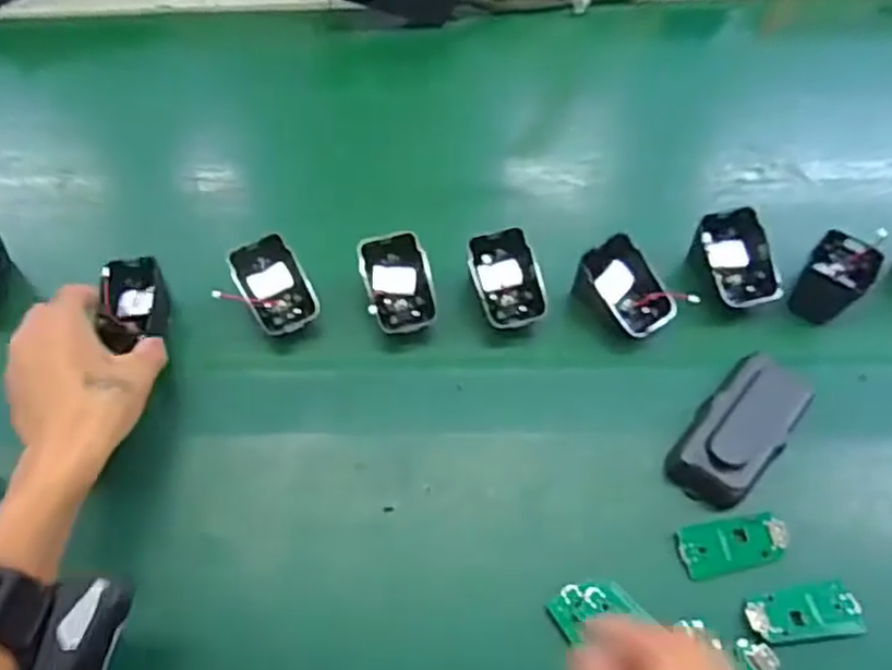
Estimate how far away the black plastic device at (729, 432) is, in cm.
45.3
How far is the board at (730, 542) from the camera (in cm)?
43.1
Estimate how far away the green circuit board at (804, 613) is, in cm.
40.9
